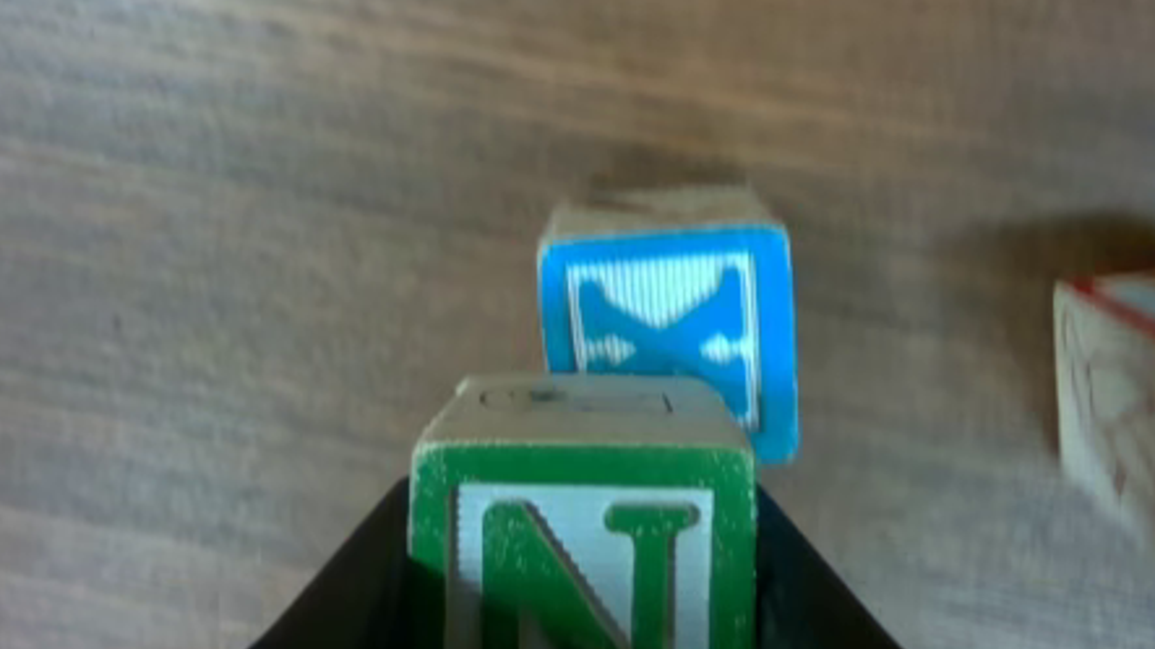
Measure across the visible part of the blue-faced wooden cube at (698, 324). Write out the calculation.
Real span ≈ 2.9 cm
Edges: (543, 324), (793, 324)
Span in pixels = 793 - 543 = 250 px
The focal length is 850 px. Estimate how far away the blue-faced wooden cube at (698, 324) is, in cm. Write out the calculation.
Distance from the camera = focal length · real span / span in pixels = 850 · 2.9 / 250 = 9.9 cm
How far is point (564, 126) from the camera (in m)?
0.127
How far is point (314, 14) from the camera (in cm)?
12.6
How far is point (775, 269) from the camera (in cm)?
9.8
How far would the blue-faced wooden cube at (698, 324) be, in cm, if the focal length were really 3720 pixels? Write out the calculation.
Distance from the camera = focal length · real span / span in pixels = 3720 · 2.9 / 250 = 43.2 cm
